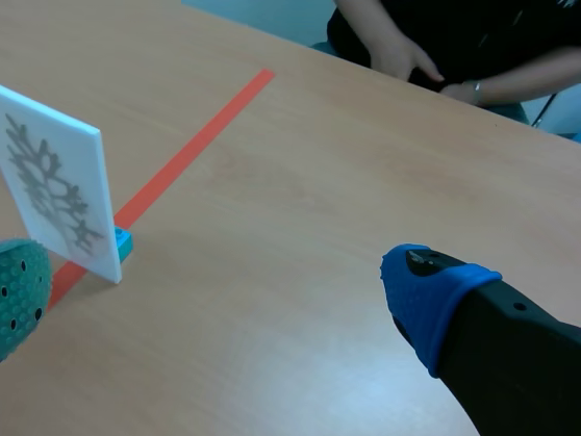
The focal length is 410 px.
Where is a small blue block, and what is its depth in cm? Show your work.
Pixel: (124, 238)
Edge pixels: (122, 229), (127, 257)
Apparent size = √((127 − 122)² + (257 − 229)²) = 28 px
Physical size ≈ 2.4 cm
Depth = focal length × physical size ÷ apparent size = 410 × 2.4 ÷ 28 = 35.1 cm
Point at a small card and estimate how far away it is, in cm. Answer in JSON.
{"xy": [50, 156], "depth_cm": 24.9}
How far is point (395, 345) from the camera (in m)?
0.330
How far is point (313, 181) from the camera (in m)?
0.433
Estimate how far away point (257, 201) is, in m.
0.407
